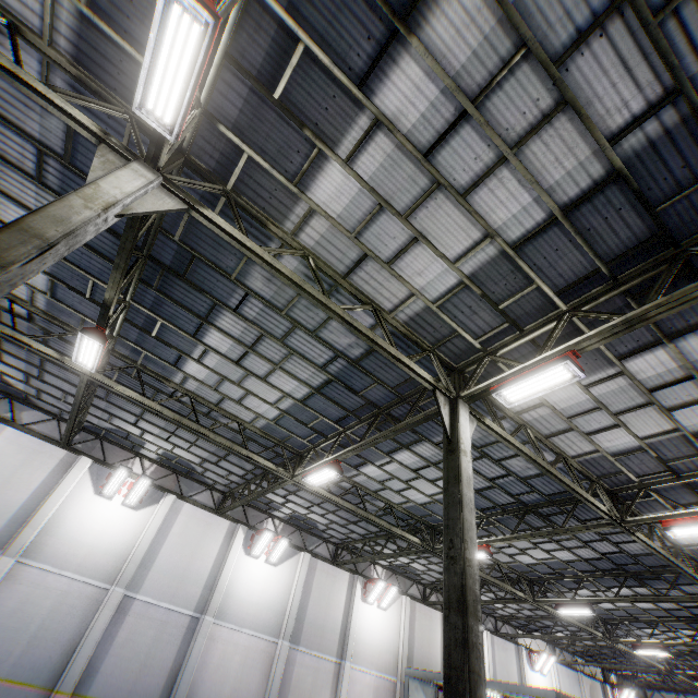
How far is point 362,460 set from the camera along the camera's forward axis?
527 inches

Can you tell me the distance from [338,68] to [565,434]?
10.4m

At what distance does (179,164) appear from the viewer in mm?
6348

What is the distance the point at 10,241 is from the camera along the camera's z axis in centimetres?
378

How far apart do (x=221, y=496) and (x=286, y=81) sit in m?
18.6

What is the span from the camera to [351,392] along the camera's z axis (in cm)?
1043

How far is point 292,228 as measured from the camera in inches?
281

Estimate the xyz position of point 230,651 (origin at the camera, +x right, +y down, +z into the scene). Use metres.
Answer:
(-5.27, 13.48, 15.54)

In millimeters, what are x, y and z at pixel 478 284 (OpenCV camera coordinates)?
(2676, -1344, 7227)

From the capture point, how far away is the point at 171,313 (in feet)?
31.6

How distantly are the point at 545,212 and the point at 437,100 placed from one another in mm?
2595

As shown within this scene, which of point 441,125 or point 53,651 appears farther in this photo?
point 53,651

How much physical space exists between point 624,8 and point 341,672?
24927 mm

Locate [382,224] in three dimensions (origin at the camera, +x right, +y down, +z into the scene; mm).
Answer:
(641, -2405, 6723)

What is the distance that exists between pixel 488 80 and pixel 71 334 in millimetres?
12520

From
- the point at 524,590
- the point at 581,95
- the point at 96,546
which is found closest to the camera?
the point at 581,95

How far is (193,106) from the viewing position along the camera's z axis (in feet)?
18.9

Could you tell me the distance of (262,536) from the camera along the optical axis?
17.8m

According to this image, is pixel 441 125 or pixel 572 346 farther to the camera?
pixel 572 346

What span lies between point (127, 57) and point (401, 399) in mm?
9144

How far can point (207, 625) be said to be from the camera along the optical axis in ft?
50.2

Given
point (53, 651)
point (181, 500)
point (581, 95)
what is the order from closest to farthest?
point (581, 95)
point (53, 651)
point (181, 500)

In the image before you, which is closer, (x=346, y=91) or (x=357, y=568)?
(x=346, y=91)
